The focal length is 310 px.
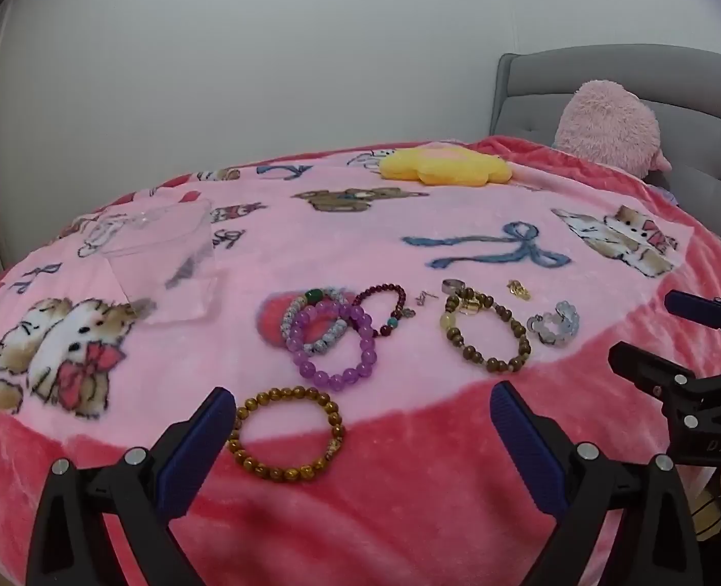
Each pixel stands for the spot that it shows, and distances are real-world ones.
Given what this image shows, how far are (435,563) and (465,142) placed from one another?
1.666 meters

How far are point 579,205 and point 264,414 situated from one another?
0.623 metres

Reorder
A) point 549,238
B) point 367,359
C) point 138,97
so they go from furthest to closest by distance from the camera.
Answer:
point 138,97 > point 549,238 > point 367,359

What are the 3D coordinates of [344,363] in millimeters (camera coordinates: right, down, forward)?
(-10, 44, 195)

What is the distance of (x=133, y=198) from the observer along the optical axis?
92.0cm

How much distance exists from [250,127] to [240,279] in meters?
1.207

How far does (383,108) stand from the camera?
1266 millimetres

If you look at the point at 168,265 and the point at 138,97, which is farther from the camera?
the point at 138,97

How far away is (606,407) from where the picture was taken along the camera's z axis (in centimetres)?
14.9

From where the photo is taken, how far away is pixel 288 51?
1.041 meters

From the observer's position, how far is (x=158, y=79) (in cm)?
94.8

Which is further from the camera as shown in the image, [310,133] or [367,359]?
[310,133]

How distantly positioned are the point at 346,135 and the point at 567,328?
4.390 ft

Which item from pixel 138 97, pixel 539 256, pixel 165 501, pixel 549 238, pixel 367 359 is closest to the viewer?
pixel 165 501

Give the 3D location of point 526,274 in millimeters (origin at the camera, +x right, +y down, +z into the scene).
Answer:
(164, -19, 279)

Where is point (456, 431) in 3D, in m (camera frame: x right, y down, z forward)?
(0.052, 0.075, 0.152)

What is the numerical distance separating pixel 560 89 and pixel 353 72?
90.7 centimetres

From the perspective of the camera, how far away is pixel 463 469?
0.132m

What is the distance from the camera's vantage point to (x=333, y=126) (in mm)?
1268

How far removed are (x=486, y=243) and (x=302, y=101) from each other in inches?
47.81

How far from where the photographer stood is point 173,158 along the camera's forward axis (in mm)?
1162

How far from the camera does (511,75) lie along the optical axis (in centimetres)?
119.2

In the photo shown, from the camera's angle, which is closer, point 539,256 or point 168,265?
point 168,265
